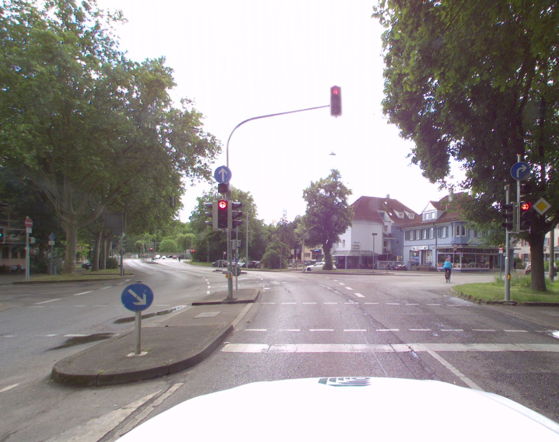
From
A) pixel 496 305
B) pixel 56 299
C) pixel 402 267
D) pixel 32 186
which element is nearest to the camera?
pixel 496 305

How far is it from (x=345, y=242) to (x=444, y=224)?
19.1 meters

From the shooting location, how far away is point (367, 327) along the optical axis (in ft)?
21.7

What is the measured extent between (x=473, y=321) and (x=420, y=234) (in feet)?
146

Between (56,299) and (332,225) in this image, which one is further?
(332,225)

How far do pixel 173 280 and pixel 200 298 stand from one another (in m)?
12.1

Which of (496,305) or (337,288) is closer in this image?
(496,305)

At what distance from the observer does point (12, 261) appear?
37.8 metres

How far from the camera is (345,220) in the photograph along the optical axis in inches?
1352

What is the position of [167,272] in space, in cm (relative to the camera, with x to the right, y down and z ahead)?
(-1240, 599, 3913)

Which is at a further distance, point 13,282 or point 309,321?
point 13,282

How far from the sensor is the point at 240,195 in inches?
2994

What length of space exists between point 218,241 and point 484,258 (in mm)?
56074

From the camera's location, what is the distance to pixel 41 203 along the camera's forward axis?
106 feet

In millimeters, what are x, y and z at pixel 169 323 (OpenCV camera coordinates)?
(-2531, 2427, 7984)

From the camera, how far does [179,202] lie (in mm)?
40512

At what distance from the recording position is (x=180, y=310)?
33.7 feet

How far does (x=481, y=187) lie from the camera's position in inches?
620

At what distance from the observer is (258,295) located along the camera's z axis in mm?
12309

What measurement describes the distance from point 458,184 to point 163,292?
15729 mm

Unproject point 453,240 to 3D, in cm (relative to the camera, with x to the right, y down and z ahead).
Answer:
(2425, 240, 4057)

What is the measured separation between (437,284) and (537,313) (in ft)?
39.8

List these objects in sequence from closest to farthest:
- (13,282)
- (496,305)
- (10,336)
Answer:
(10,336)
(496,305)
(13,282)
